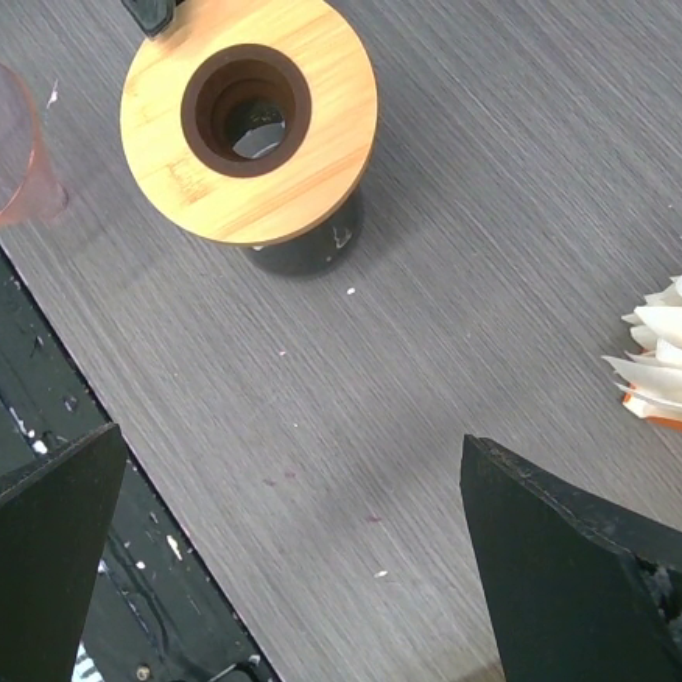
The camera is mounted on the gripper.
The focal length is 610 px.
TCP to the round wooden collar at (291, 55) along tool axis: 207 millimeters
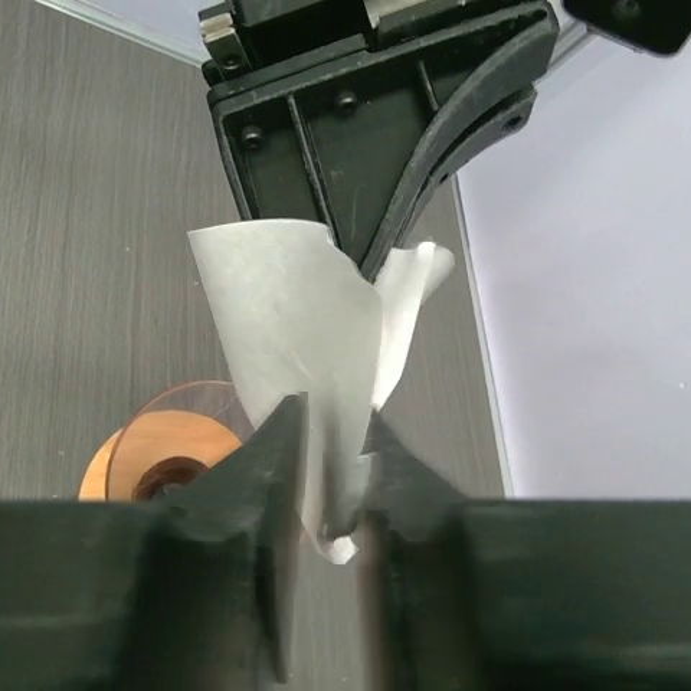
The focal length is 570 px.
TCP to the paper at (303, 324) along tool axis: 22 millimeters
